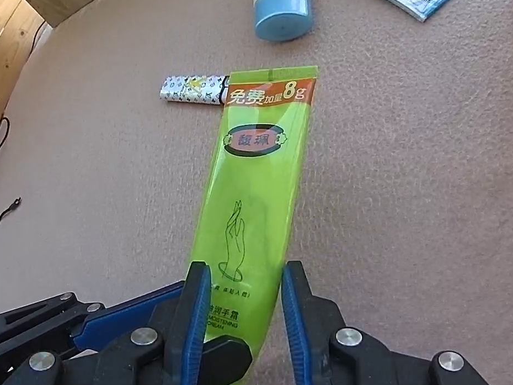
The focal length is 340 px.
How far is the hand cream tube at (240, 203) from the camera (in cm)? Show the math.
Physical size ≈ 3.3 cm
Endpoints: (204, 196), (292, 214)
Size in the image = √((292 − 204)² + (214 − 196)²) = 90 px
Distance from the camera = focal length × physical size ÷ size in the image = 340 × 3.3 ÷ 90 = 12.5 cm
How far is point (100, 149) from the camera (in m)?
0.310
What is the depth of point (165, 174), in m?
0.252
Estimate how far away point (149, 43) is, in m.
0.333
